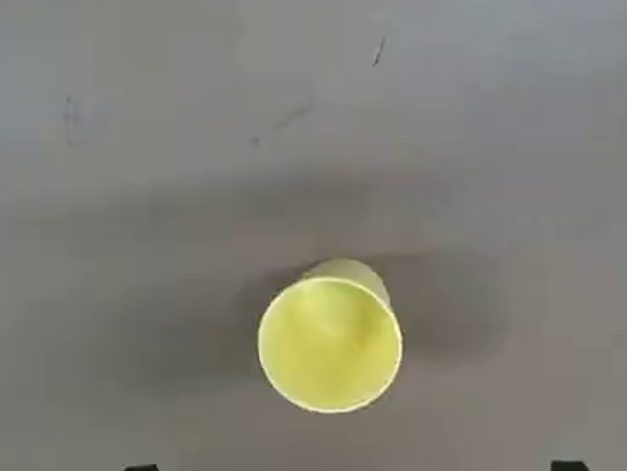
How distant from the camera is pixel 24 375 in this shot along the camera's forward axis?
474 millimetres

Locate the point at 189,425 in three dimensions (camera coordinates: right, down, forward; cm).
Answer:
(-8.2, 12.9, 46.6)

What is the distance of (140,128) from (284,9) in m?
0.115

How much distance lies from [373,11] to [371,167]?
0.303 ft

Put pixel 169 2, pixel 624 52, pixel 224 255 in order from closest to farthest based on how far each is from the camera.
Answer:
pixel 624 52 < pixel 169 2 < pixel 224 255

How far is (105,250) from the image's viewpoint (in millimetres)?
446

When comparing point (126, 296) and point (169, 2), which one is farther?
point (126, 296)

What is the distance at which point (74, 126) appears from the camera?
0.431 m

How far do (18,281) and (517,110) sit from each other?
338 mm

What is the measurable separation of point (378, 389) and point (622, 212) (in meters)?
0.188

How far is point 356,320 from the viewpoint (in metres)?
0.422

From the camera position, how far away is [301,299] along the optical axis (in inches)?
16.61

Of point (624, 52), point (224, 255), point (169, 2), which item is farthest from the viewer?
point (224, 255)

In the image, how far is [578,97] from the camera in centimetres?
38.2

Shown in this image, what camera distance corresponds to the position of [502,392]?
429 millimetres

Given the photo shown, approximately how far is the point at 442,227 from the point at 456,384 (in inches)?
4.18

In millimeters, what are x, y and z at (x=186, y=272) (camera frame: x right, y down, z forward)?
(-80, 24, 442)

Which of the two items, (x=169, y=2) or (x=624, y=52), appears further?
(x=169, y=2)

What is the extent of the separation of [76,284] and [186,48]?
169 mm

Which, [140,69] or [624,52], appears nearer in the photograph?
[624,52]

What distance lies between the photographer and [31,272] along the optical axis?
0.456 metres

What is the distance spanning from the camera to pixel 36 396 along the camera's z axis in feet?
1.562

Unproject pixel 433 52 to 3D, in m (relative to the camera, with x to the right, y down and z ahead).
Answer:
(0.072, -0.109, 0.389)
